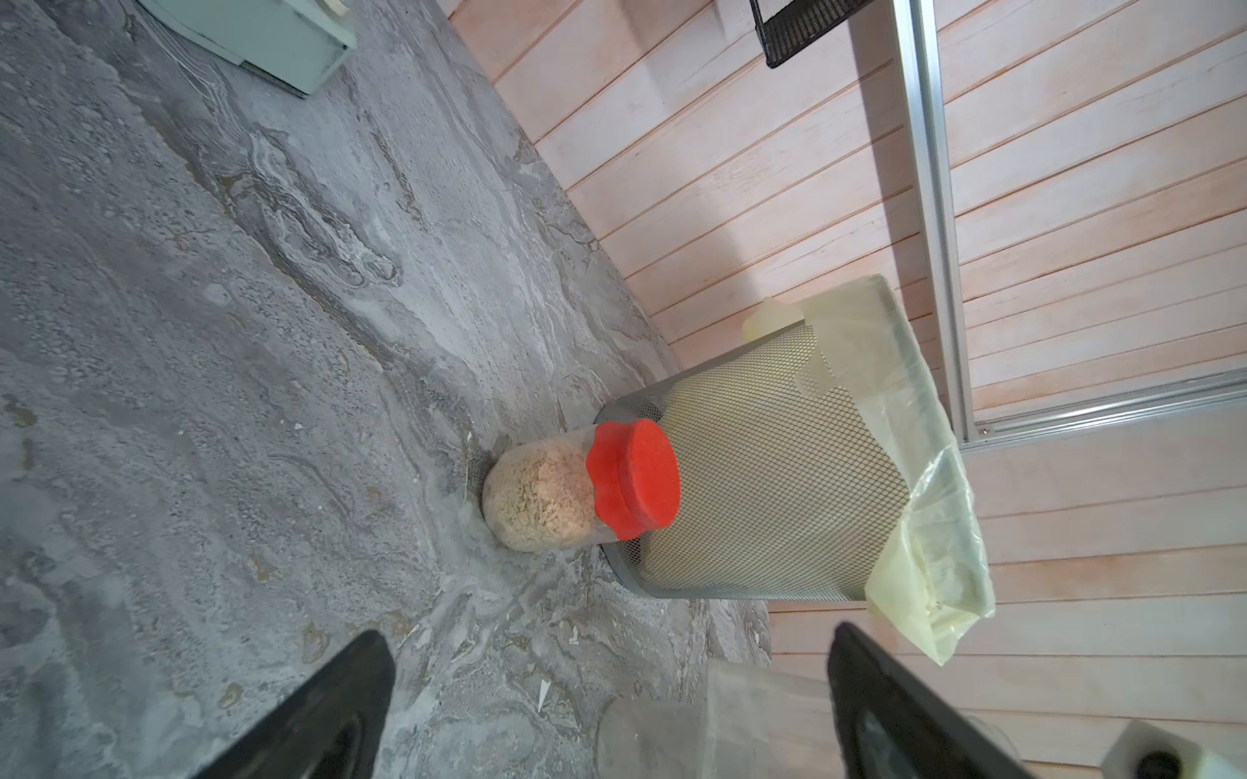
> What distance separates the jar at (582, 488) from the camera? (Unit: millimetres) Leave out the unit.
267
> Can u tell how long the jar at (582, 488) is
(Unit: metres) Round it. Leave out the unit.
0.14
